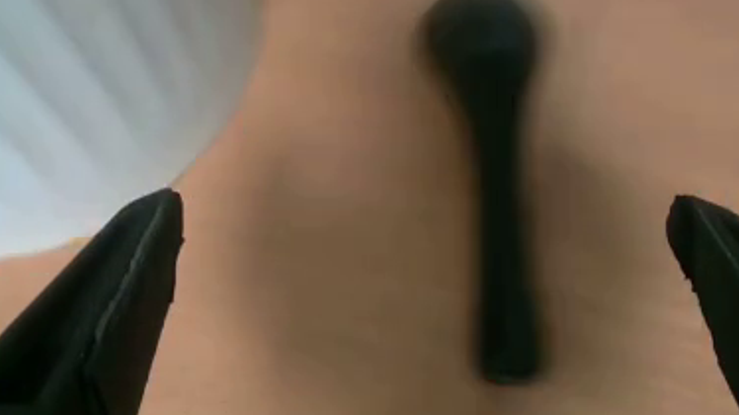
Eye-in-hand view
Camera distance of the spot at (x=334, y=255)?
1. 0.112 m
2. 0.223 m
2

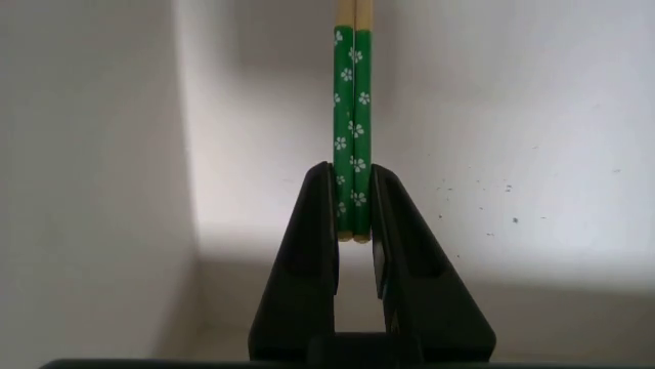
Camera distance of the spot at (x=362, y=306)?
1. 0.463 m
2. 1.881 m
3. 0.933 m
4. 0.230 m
4

